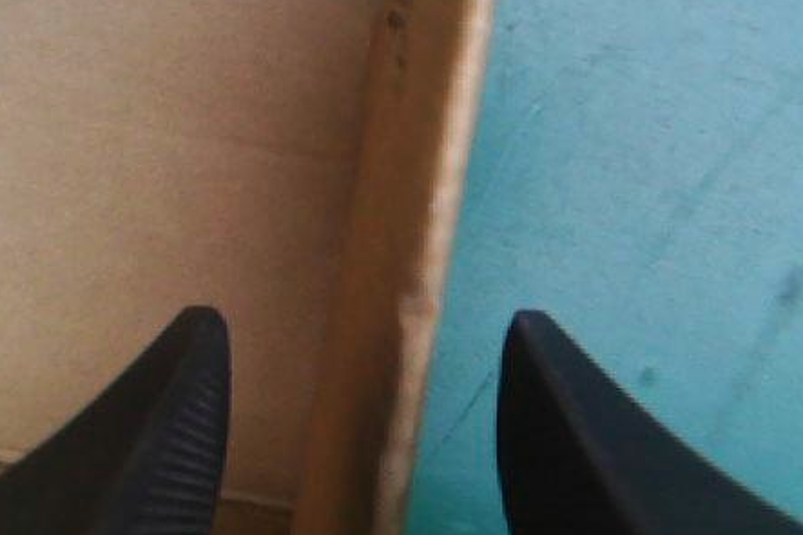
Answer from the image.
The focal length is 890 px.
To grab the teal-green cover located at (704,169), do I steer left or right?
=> right
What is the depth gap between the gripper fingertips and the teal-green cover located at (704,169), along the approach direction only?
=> 79 millimeters
